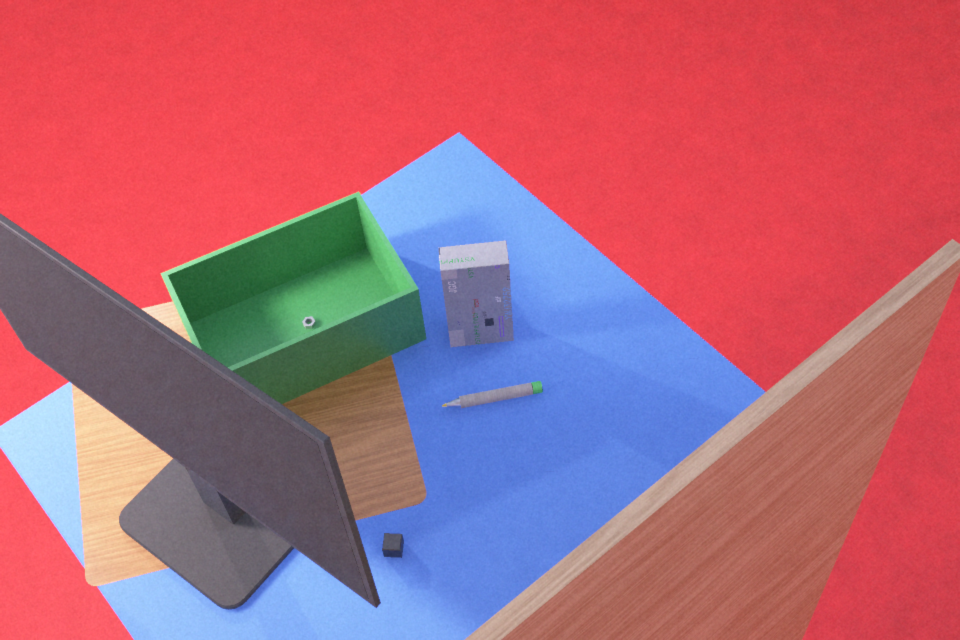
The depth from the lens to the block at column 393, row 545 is 155 centimetres.
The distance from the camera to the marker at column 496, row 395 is 168 centimetres.
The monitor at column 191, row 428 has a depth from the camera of 133 centimetres.
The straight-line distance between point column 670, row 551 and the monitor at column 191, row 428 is 53 centimetres.
